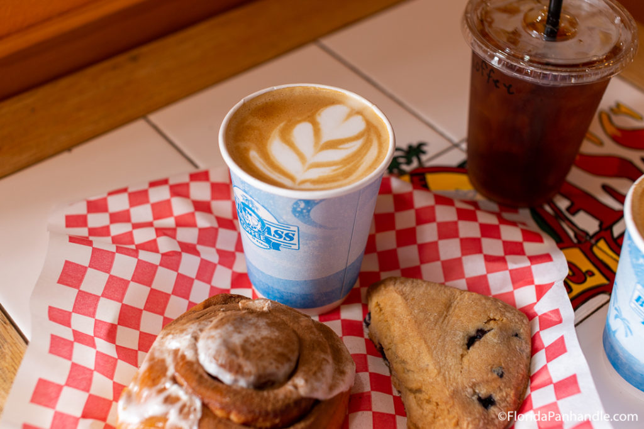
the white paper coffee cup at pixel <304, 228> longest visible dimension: 4.6 inches
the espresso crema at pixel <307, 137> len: 3.3 inches
